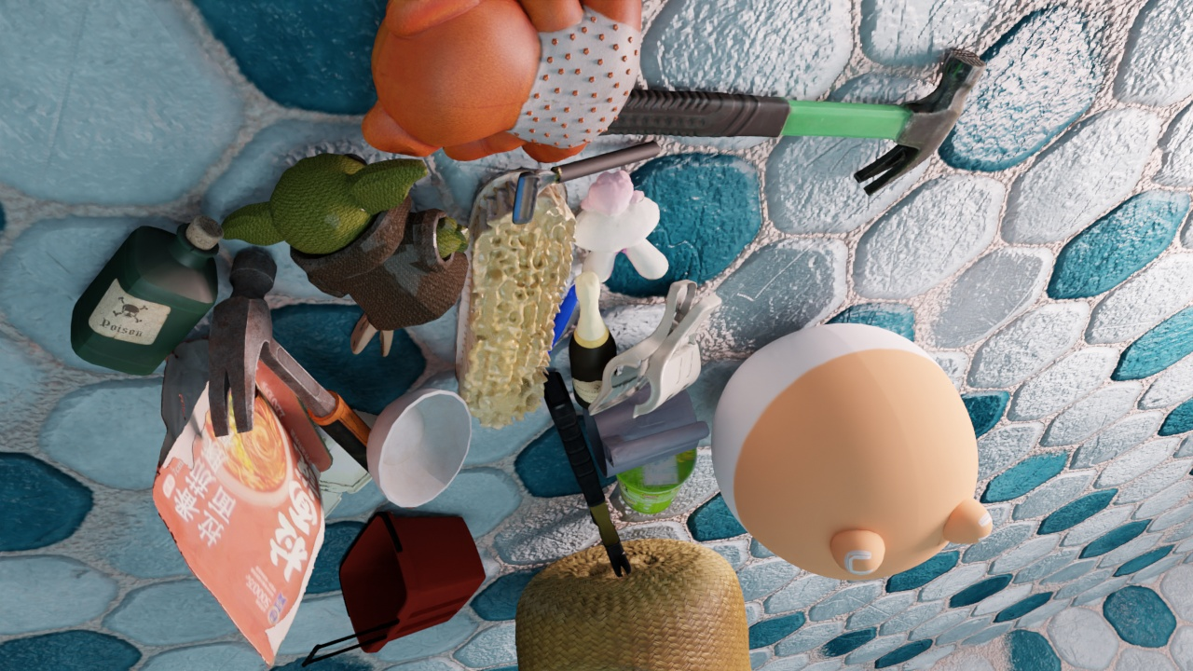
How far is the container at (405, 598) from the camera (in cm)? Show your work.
Edge pixels: (305, 660), (482, 582)
Actual span ≈ 21.7 cm
Span in pixels = √((482 − 305)² + (660 − 582)²) = 193 px
Focal length ≈ 860 px
Depth = focal length × actual span ÷ span in pixels = 860 × 21.7 ÷ 193 = 96.7 cm
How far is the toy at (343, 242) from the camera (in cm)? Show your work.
Edge pixels: (222, 237), (464, 237)
Actual span ≈ 17.3 cm
Span in pixels = 464 − 222 = 242 px
Depth = focal length × actual span ÷ span in pixels = 860 × 17.3 ÷ 242 = 61.5 cm
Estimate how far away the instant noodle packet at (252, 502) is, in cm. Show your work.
Edge pixels: (196, 340), (272, 663)
Actual span ≈ 24.7 cm
Span in pixels = √((272 − 196)² + (663 − 340)²) = 332 px
Depth = focal length × actual span ÷ span in pixels = 860 × 24.7 ÷ 332 = 64.0 cm
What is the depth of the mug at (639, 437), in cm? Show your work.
Edge pixels: (590, 446), (694, 410)
Actual span ≈ 11.4 cm
Span in pixels = √((694 − 590)² + (446 − 410)²) = 110 px
Depth = focal length × actual span ÷ span in pixels = 860 × 11.4 ÷ 110 = 89.1 cm
